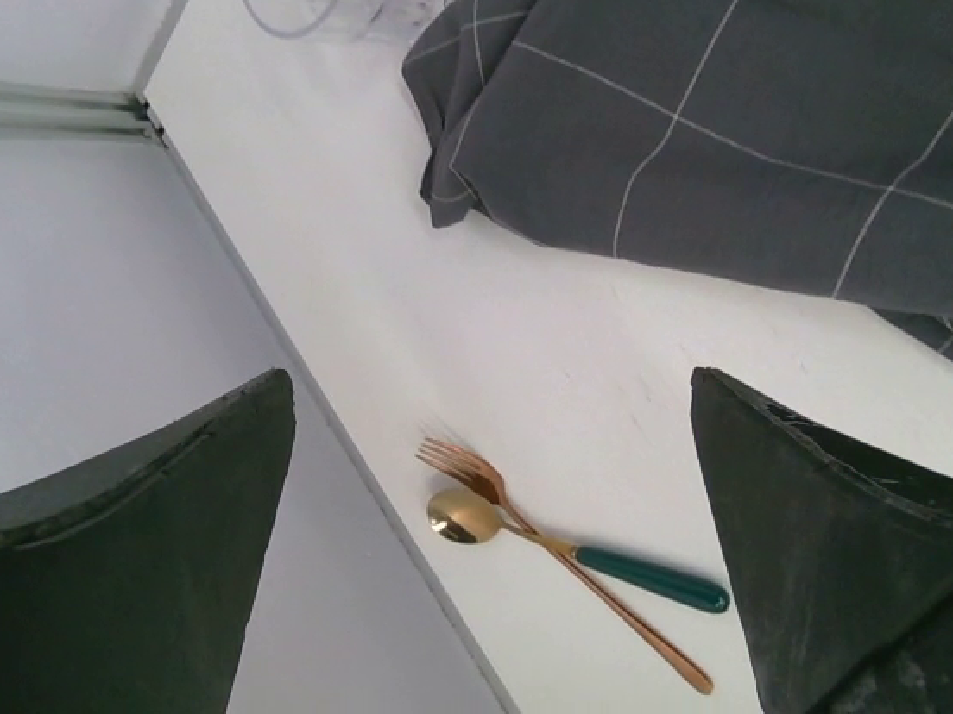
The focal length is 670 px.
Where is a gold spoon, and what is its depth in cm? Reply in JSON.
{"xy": [463, 516], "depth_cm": 40.9}
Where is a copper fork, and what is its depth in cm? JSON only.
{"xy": [451, 459], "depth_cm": 43.6}
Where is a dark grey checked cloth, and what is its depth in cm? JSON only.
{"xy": [765, 85], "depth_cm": 28.3}
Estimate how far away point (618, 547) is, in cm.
38.2
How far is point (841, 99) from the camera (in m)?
0.270
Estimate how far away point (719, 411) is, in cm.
13.2
